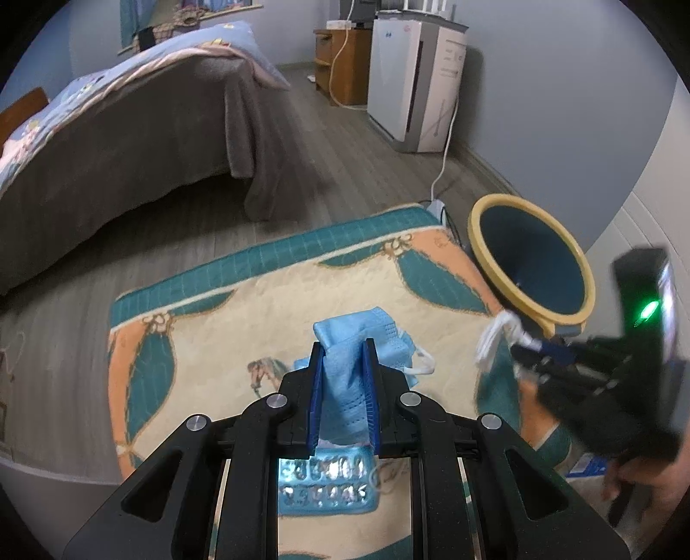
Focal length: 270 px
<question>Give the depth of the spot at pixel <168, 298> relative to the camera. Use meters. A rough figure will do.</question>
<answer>Estimated at 0.29 m.</answer>
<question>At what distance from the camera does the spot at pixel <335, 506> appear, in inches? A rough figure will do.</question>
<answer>Looks like 7 in.</answer>
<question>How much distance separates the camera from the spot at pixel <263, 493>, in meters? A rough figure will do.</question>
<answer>That's 0.04 m.</answer>
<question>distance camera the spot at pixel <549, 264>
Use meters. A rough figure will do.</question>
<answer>I'd estimate 0.42 m.</answer>
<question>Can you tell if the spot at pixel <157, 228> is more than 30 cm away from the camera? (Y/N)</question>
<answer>Y</answer>
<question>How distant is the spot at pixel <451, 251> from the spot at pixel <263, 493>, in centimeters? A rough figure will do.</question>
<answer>Close to 37 cm.</answer>
